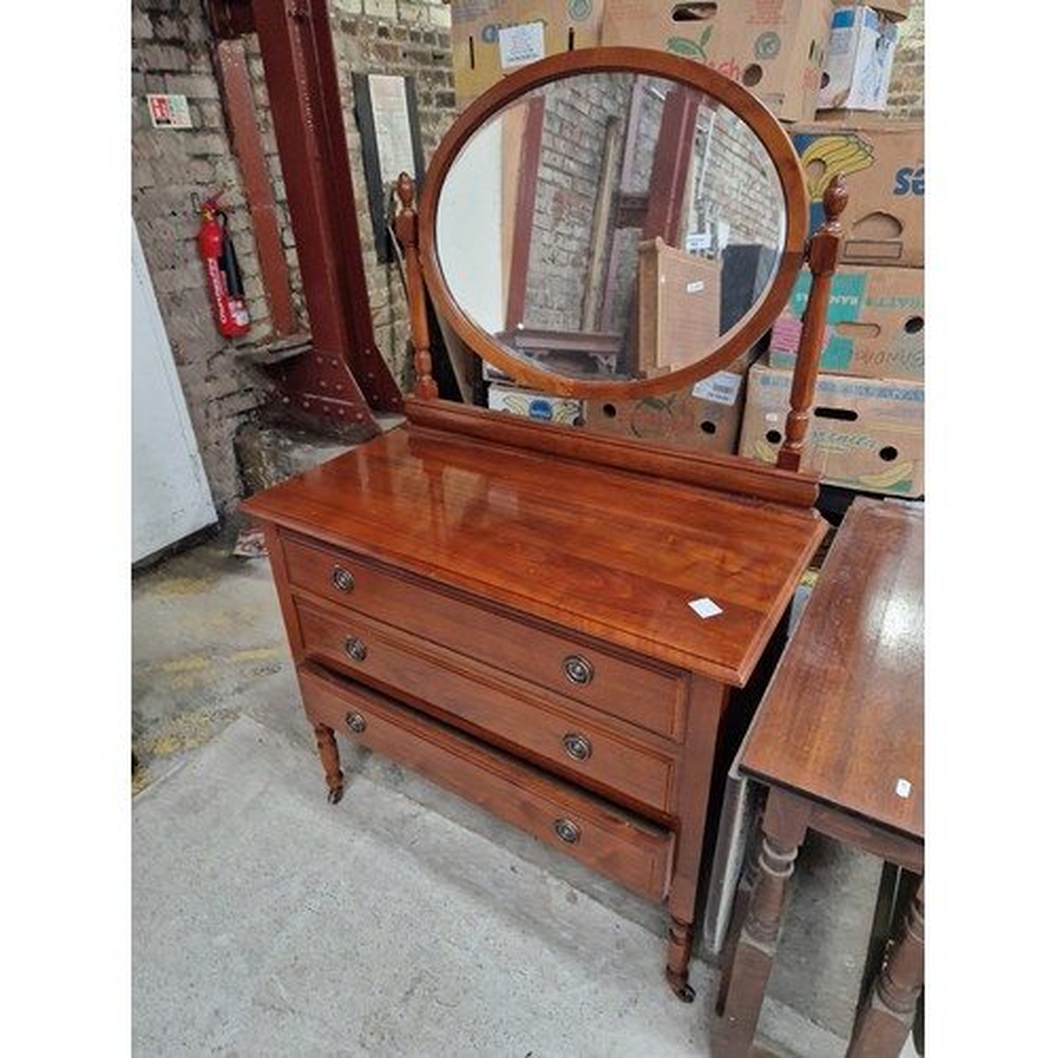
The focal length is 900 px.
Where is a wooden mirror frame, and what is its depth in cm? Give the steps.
Pixel: (631, 66)
Endpoints: (420, 231), (805, 197)
Span in pixels = sqrt((805 - 420)^2 + (231 - 197)^2) = 386 px
Physical span: about 67.6 cm
Depth = focal length * physical span / span in pixels = 900 * 67.6 / 386 = 157.6 cm
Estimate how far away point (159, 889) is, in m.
2.01
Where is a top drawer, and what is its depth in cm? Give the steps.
Pixel: (496, 637)
Endpoints: (284, 553), (682, 709)
Span in pixels = sqrt((682 - 284)^2 + (709 - 553)^2) = 427 px
Physical span: about 73.3 cm
Depth = focal length * physical span / span in pixels = 900 * 73.3 / 427 = 154.5 cm
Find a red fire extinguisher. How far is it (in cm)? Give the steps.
Pixel: (223, 269)
Endpoints: (210, 197), (233, 335)
Span in pixels = sqrt((233 - 210)^2 + (335 - 197)^2) = 140 px
Physical span: about 47.2 cm
Depth = focal length * physical span / span in pixels = 900 * 47.2 / 140 = 303.4 cm
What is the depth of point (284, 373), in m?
3.30
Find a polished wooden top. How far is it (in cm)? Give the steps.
Pixel: (566, 540)
Endpoints: (244, 502), (790, 591)
Span in pixels = sqrt((790 - 244)^2 + (591 - 502)^2) = 553 px
Physical span: about 96.3 cm
Depth = focal length * physical span / span in pixels = 900 * 96.3 / 553 = 156.7 cm
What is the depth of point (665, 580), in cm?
143.9
